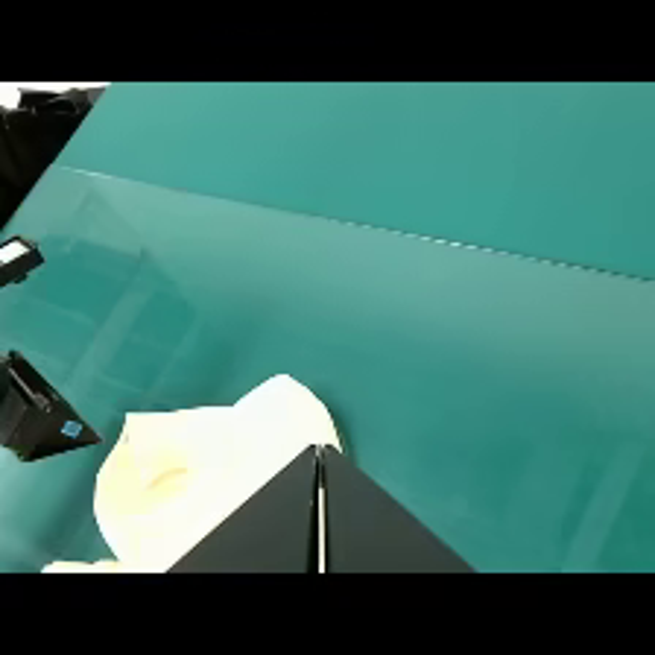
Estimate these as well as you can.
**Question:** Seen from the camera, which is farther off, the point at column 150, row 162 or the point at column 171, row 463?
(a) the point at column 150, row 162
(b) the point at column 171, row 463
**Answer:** (a) the point at column 150, row 162

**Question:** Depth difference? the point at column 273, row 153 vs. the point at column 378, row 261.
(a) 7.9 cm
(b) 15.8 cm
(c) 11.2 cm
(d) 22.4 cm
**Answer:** (c) 11.2 cm

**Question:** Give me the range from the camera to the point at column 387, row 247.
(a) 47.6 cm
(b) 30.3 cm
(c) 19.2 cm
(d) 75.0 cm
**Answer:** (d) 75.0 cm

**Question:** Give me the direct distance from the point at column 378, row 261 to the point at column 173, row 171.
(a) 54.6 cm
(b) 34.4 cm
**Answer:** (b) 34.4 cm

